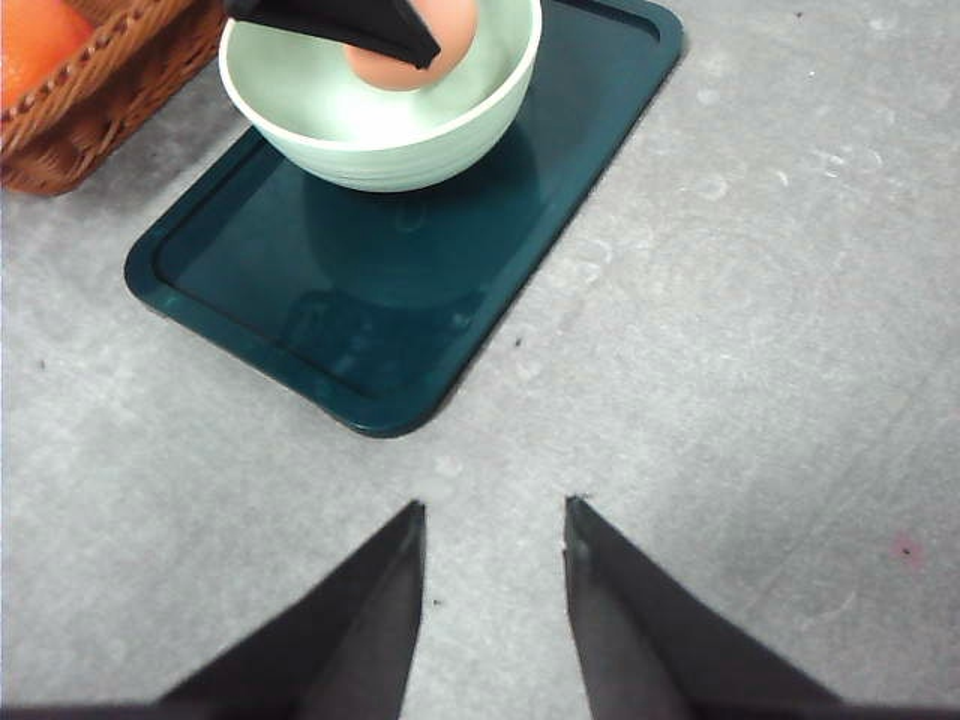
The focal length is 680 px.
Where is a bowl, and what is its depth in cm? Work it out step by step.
Pixel: (365, 146)
Opposite edges: (242, 111), (525, 89)
Span in pixels = sqrt((525 - 242)^2 + (111 - 89)^2) = 284 px
True span: about 11.1 cm
Depth = focal length * true span / span in pixels = 680 * 11.1 / 284 = 26.6 cm
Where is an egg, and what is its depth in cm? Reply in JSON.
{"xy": [387, 75], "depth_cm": 28.4}
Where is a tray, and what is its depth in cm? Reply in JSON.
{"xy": [362, 299], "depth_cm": 29.3}
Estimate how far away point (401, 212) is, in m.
0.314
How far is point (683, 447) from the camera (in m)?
0.258
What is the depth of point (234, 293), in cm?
29.9
